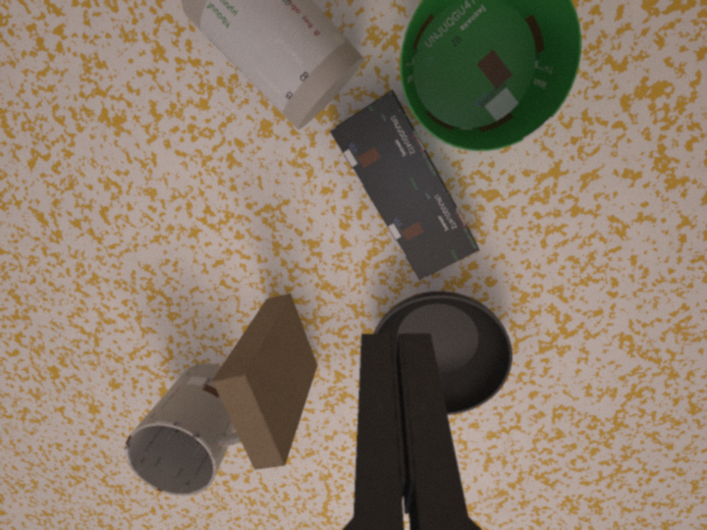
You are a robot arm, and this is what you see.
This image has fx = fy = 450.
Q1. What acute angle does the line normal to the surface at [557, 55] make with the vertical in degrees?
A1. 84

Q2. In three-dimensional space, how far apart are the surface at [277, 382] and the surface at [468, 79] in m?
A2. 0.279

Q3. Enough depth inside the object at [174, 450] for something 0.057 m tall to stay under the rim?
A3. Yes

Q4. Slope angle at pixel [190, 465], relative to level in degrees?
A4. 88

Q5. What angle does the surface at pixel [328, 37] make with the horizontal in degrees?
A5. 53

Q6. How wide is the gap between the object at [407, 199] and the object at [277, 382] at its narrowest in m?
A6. 0.119

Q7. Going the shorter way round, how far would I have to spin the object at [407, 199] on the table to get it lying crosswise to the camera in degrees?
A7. 58

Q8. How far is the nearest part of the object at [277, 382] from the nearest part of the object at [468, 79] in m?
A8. 0.198

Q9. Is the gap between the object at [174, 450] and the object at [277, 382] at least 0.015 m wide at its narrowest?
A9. Yes

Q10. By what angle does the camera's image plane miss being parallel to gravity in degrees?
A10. 67

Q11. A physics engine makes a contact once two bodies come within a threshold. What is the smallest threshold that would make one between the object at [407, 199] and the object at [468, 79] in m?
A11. 0.009

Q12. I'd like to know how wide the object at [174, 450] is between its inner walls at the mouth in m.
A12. 0.080

